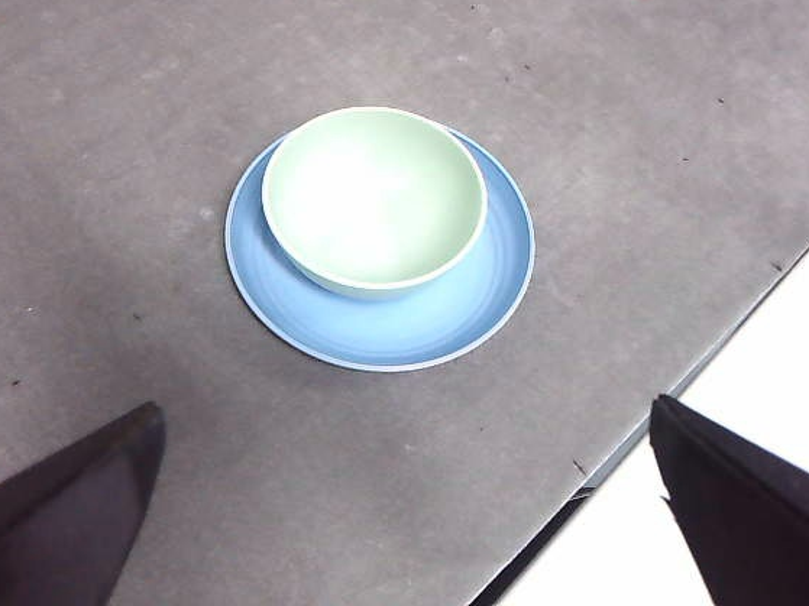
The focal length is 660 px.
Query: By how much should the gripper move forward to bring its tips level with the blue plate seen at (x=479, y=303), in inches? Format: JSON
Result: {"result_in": 11.0}
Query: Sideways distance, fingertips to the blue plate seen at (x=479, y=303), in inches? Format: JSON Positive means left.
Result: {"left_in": -1.7}
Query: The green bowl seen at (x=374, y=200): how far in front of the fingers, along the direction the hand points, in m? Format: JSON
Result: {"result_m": 0.335}
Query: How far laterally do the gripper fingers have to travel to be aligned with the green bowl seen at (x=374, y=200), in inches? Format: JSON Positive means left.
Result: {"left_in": 1.0}
